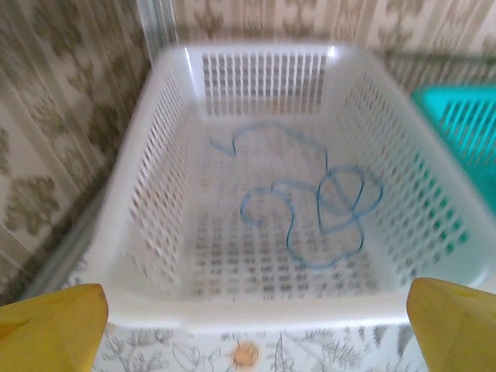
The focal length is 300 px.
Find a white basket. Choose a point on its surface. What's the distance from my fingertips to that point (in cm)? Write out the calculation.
Where the fingertips would meet: pixel (256, 297), depth ≈ 9.4 cm
White basket: pixel (233, 311), depth ≈ 16.2 cm
Forward = object depth - fingertip depth = 16.2 - 9.4 = 6.8 cm
Right of the fingertips ≈ -1.1 cm
Down from the fingertips ≈ 3.3 cm
Total distance = √(forward² + right² + down²) = √(6.8² + (-1.1)² + 3.3²) = 7.6 cm
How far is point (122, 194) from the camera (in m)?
0.220
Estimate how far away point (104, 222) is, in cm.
20.1
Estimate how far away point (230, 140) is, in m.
0.407
